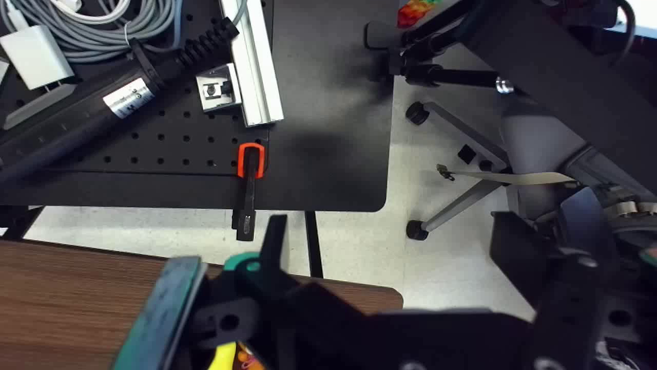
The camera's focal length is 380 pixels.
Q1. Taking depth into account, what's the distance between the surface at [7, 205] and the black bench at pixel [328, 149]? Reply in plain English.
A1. roughly 337 mm

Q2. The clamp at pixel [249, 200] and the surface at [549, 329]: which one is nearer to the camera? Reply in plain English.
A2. The closer one is the surface at [549, 329].

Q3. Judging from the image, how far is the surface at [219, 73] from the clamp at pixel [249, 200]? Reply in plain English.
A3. Estimated: 137 mm.

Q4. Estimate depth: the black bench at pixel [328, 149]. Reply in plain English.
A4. 455 mm from the camera.

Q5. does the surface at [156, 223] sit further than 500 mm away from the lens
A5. Yep.

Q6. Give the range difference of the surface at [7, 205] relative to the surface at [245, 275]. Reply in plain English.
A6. 270 mm farther.

